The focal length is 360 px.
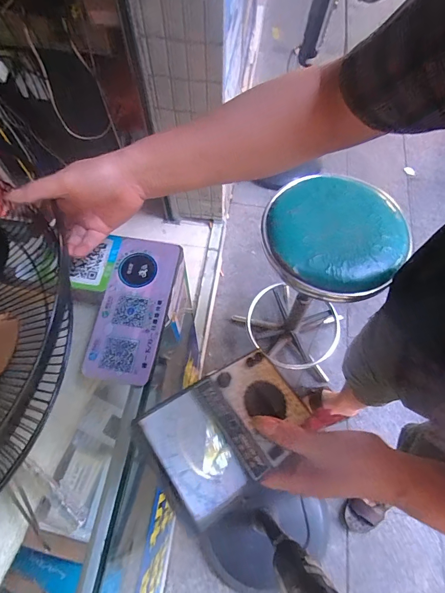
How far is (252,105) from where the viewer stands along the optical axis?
1.311 feet

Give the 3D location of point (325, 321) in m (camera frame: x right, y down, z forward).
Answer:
(0.418, 0.101, 1.459)

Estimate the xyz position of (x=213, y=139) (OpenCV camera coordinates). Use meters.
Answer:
(-0.010, -0.178, 0.407)

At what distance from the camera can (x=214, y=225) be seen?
5.278ft

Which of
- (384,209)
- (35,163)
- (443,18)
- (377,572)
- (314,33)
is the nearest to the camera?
(443,18)

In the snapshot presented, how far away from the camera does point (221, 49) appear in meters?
0.966

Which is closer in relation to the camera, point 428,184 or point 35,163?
point 35,163

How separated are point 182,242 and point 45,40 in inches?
32.97

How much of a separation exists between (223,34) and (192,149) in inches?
29.14

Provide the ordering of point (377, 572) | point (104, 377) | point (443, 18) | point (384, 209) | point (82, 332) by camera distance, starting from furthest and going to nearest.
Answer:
1. point (377, 572)
2. point (384, 209)
3. point (82, 332)
4. point (104, 377)
5. point (443, 18)

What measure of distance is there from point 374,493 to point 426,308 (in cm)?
26.7

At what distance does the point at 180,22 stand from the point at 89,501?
1103 millimetres

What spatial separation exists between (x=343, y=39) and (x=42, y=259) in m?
1.561

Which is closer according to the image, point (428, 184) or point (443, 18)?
point (443, 18)

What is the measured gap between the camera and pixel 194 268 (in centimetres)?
158.3

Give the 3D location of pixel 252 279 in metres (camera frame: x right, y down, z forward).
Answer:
(0.136, -0.075, 1.623)

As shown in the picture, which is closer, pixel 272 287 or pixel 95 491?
pixel 95 491

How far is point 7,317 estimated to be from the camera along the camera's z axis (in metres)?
0.438

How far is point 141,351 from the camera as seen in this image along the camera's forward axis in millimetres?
447

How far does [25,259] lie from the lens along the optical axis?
18.73 inches

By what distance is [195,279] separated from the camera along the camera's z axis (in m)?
1.552

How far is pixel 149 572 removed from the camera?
3.797ft

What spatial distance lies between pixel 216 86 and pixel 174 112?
0.205 meters
